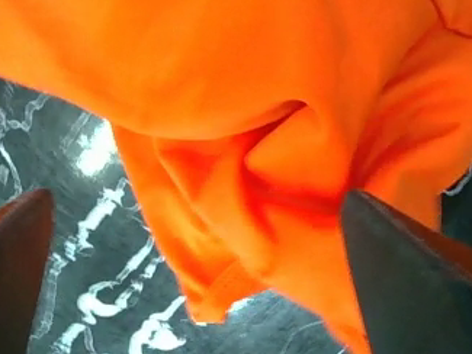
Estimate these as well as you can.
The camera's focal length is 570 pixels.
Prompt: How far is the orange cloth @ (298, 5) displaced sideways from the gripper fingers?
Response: From here, 3.8 centimetres to the right.

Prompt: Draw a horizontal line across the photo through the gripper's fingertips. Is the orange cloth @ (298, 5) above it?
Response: Yes.

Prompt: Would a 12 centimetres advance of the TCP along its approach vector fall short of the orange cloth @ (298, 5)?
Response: No

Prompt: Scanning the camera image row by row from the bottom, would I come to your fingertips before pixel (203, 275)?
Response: No.

